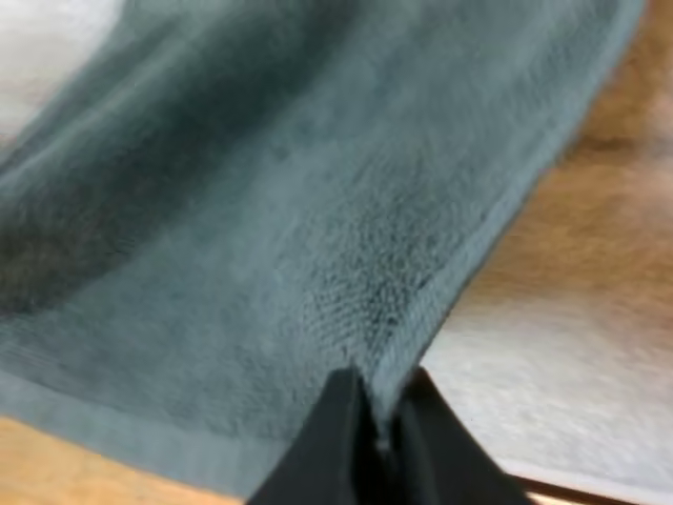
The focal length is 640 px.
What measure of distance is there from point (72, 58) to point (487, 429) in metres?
0.32

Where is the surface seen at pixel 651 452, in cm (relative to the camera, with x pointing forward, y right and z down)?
(27.2, 13.0, 8.0)

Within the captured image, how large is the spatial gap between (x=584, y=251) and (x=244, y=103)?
0.558 feet

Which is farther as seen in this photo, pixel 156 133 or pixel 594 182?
pixel 156 133

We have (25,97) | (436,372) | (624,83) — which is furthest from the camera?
(25,97)

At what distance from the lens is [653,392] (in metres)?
0.27

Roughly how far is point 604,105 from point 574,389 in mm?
122

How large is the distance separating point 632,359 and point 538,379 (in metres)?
0.04

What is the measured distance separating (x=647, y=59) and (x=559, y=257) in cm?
8.6

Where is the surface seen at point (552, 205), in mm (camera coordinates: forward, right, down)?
(278, 90, -25)

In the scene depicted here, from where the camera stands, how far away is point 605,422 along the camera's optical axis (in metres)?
0.28

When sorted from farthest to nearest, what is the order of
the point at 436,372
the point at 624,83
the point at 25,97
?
the point at 25,97 > the point at 436,372 > the point at 624,83

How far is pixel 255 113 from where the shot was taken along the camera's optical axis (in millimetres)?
307

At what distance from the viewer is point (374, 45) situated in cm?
27.9

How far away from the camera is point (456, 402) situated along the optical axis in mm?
310

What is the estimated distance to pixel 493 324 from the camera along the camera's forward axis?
0.30m

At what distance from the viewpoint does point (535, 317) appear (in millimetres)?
288

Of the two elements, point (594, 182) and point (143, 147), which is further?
point (143, 147)

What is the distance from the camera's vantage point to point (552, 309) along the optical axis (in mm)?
284

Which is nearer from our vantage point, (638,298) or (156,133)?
(638,298)

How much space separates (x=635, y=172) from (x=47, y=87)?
0.34 metres

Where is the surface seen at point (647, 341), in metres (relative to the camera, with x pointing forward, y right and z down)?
(0.268, 0.126, 0.033)

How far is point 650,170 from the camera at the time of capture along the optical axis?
0.852ft
